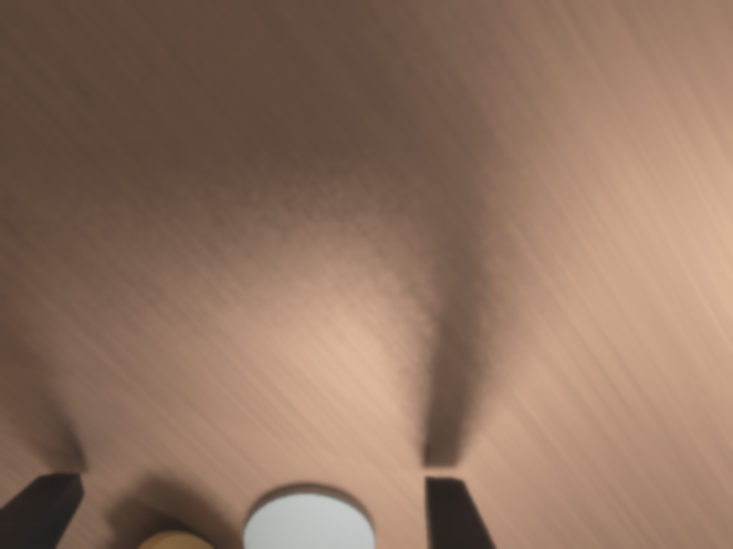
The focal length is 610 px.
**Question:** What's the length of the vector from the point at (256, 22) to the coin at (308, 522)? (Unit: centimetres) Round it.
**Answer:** That's roughly 9 cm.

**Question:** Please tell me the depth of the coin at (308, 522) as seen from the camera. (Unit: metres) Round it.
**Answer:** Estimated at 0.11 m.

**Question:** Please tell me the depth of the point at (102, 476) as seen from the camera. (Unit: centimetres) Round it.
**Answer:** The point at (102, 476) sits about 11 cm away.

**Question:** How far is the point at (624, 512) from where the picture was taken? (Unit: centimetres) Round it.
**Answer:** I'd estimate 12 cm.

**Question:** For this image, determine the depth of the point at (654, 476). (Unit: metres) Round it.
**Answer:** Maybe 0.11 m.

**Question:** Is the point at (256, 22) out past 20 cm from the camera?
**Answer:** No

